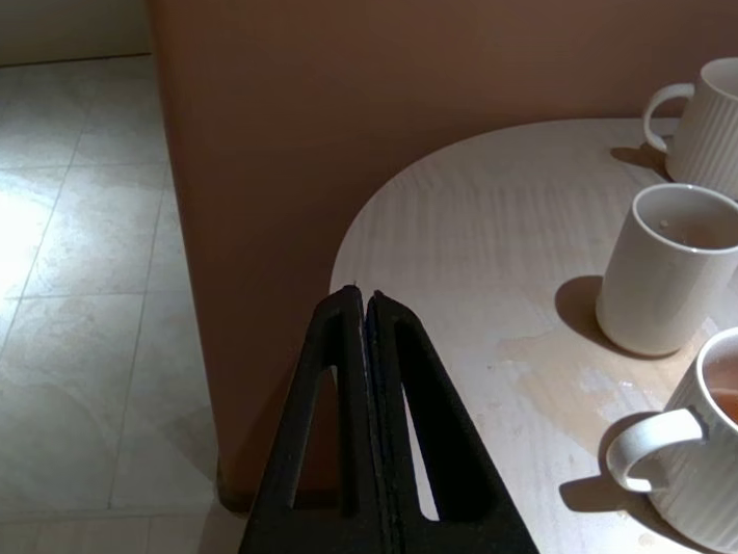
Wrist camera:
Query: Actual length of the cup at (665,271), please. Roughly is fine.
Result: ~12 centimeters
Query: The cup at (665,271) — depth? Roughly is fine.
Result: ~41 centimeters
